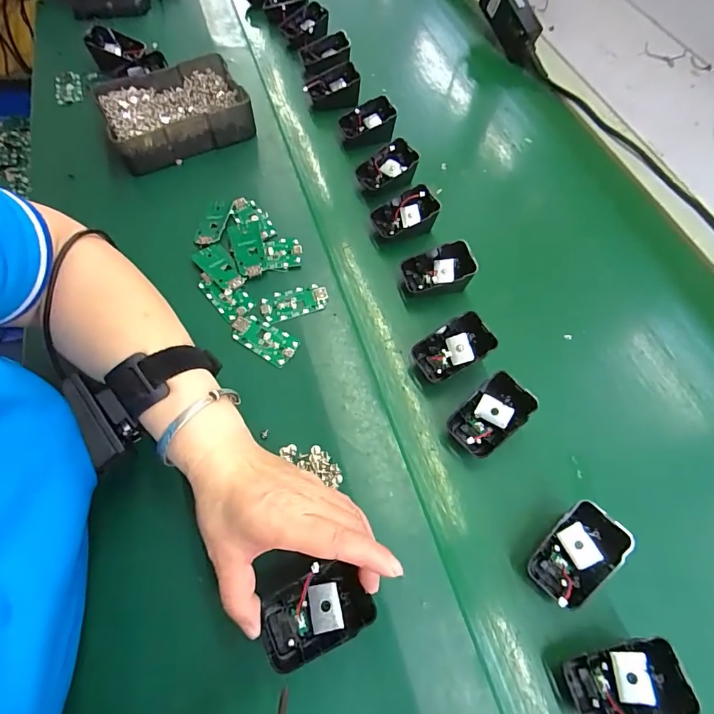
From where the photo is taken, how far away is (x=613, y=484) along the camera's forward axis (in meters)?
0.43

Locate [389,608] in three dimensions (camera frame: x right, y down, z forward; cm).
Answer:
(2.3, 17.9, 30.7)

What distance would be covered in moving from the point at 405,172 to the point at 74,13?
23.72 inches

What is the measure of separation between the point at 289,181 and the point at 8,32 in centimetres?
84.9

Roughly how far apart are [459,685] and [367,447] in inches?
6.73

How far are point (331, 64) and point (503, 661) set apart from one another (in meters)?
0.69

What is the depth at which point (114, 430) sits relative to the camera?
0.29 metres

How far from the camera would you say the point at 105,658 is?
285mm

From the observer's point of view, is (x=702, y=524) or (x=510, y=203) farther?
(x=510, y=203)

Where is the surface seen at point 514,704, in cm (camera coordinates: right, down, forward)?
(10.4, 22.9, 28.3)

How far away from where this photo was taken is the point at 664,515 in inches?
15.60

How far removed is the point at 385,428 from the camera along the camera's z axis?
36.3cm

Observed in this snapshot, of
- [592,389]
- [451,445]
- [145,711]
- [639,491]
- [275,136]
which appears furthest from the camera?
[275,136]

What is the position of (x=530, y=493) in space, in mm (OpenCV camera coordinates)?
(142, 112, 354)

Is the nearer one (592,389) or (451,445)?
(451,445)

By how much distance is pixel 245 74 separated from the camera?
1.967 feet

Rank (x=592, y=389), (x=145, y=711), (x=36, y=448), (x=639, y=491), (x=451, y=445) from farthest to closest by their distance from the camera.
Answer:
(x=592, y=389) → (x=639, y=491) → (x=451, y=445) → (x=145, y=711) → (x=36, y=448)

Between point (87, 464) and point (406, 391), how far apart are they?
0.25 m

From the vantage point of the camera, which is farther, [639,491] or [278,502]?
[639,491]

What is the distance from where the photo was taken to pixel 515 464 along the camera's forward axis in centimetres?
36.5

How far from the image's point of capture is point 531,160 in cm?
57.1

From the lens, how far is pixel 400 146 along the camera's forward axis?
0.50 meters

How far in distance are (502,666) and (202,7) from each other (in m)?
0.91
